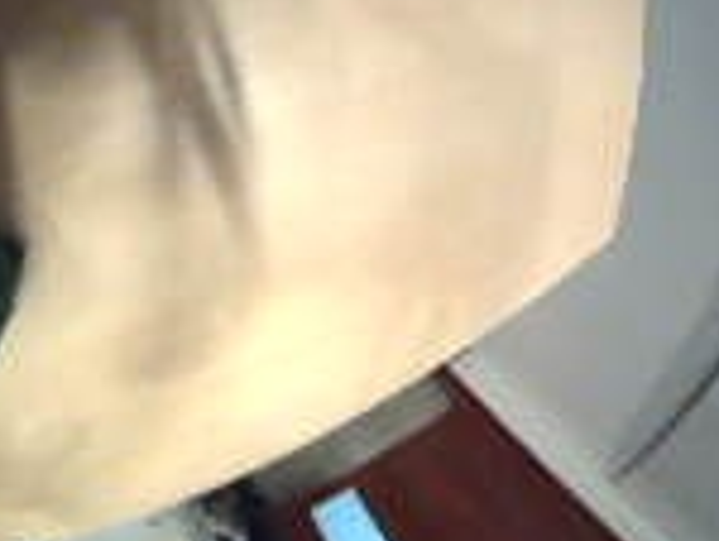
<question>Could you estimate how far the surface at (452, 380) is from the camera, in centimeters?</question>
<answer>Somewhere near 139.9 centimeters.</answer>
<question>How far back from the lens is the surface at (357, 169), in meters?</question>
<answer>Maybe 0.092 meters.</answer>
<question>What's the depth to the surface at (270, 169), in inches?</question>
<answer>Maybe 3.2 inches.</answer>
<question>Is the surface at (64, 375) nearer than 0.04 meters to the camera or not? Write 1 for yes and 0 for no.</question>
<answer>0</answer>
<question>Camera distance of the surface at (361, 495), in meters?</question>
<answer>Roughly 1.250 meters.</answer>
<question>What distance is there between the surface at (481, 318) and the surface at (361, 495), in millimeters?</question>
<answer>1368 millimeters or so.</answer>
